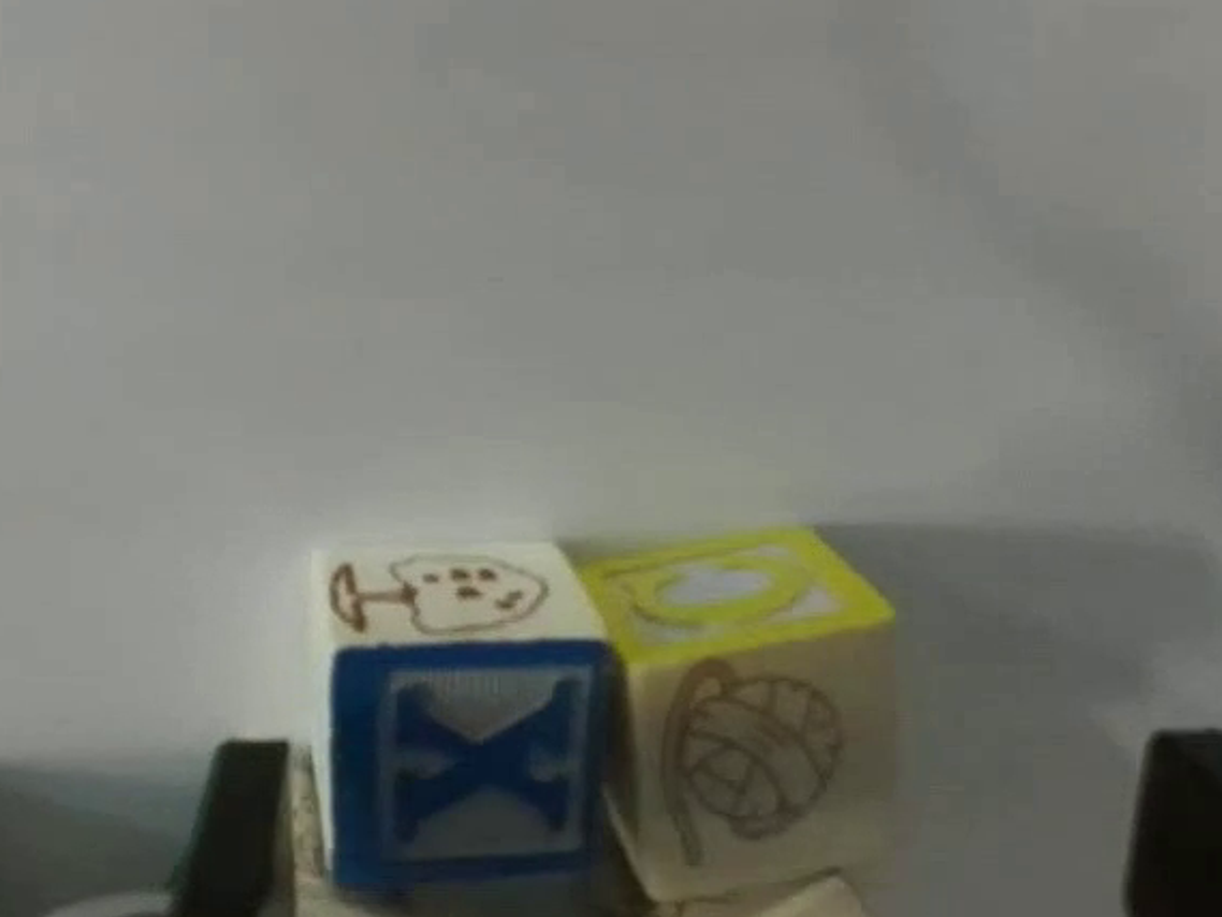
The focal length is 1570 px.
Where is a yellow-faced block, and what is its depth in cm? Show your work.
Pixel: (752, 765)
Endpoints: (728, 538), (771, 883)
Span in pixels = √((771 − 728)² + (883 − 538)²) = 348 px
Real span ≈ 4.1 cm
Distance = focal length × real span ÷ span in pixels = 1570 × 4.1 ÷ 348 = 18.5 cm
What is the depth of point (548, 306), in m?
0.179
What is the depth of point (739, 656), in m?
0.166
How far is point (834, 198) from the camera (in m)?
0.178
